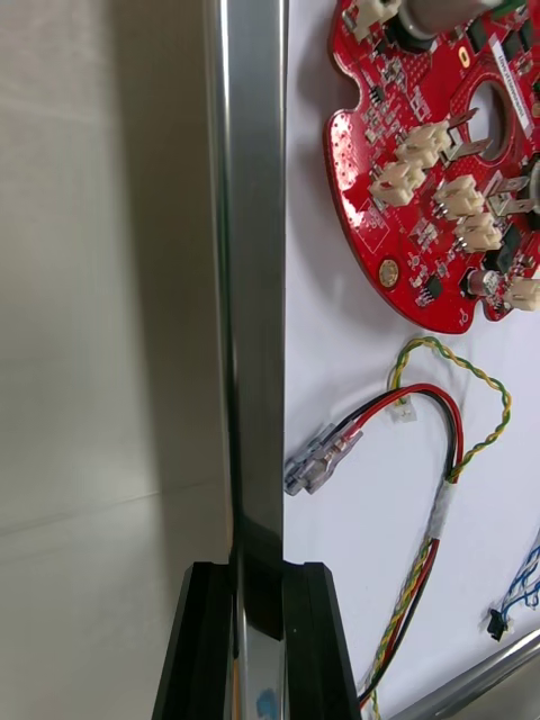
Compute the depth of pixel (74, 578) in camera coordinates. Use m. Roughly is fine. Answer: Approximately 0.13 metres
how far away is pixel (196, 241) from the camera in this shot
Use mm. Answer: Approximately 111 millimetres
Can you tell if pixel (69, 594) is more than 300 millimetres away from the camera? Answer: No
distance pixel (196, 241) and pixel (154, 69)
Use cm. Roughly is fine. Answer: Approximately 4 centimetres
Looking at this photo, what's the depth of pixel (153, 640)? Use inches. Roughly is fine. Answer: Approximately 6 inches
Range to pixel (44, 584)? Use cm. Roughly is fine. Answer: Approximately 12 centimetres
